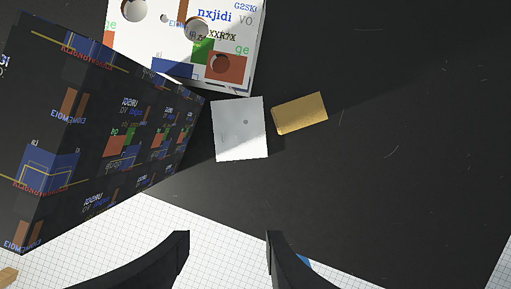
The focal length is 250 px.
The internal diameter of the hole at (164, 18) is 11 millimetres.
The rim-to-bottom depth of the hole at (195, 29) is 26 millimetres.
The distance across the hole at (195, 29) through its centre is 31 millimetres.
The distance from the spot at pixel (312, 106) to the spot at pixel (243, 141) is 116 millimetres.
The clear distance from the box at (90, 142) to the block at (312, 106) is 102 millimetres.
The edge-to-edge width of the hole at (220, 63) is 25 millimetres.
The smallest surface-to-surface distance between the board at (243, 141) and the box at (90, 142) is 10 millimetres.
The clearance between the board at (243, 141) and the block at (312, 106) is 11 millimetres.
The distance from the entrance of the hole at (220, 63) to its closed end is 13 millimetres.
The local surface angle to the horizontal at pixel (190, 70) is 0°.
